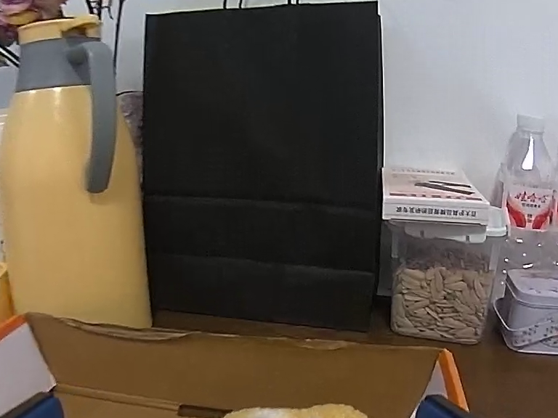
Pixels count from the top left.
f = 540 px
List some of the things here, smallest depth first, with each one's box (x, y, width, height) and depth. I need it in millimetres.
- clear plastic container: [389, 207, 117, 137], 492 mm
- plastic water bottle: [498, 115, 56, 156], 517 mm

